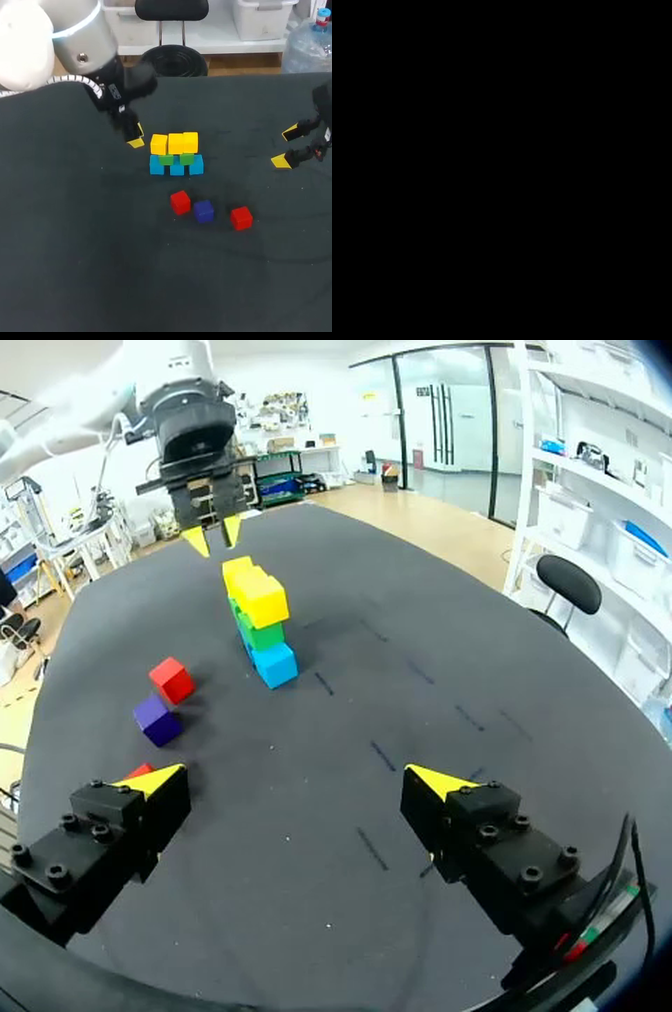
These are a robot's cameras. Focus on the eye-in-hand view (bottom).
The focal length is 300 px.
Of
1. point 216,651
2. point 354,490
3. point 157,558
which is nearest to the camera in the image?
point 216,651

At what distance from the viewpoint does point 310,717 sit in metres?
0.25

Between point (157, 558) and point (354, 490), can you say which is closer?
point (157, 558)

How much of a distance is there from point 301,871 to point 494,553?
2.73 metres

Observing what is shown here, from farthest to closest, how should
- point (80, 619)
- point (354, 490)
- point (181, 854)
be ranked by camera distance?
point (354, 490), point (80, 619), point (181, 854)

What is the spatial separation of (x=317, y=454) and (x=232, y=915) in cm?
500.2

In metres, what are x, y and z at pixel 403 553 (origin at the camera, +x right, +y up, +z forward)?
(0.117, 0.203, 0.459)

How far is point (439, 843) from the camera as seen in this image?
0.08m

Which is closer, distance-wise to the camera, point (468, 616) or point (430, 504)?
point (468, 616)

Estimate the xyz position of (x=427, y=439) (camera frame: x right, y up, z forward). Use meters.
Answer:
(1.372, 3.202, 2.967)

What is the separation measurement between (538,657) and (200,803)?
364 mm

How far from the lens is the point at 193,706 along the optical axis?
0.851 ft

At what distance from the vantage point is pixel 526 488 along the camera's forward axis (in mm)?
935

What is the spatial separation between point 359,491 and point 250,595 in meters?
4.34

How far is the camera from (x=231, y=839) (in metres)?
0.17

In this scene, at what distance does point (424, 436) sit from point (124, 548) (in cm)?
407.1

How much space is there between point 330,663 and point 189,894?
0.779ft

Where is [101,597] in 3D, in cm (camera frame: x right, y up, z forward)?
(-48.5, 16.4, 45.8)

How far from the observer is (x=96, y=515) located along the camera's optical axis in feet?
4.39

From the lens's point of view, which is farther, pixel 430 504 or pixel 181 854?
pixel 430 504

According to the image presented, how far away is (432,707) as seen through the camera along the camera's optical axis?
247 mm

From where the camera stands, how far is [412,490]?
3.69 m

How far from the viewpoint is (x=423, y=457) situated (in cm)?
321.7
